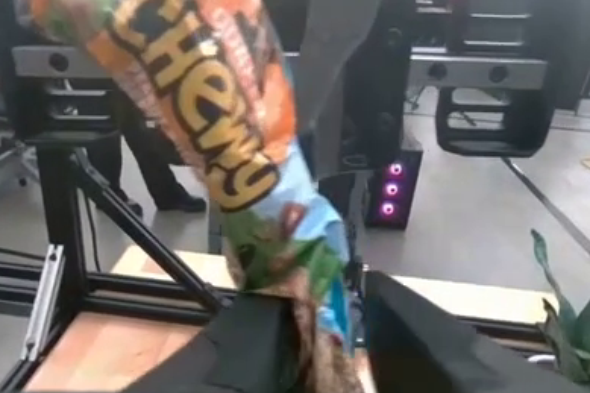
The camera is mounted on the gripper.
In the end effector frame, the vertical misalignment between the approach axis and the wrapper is 6 centimeters up.
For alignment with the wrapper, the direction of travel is left.
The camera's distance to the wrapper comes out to 7 centimeters.
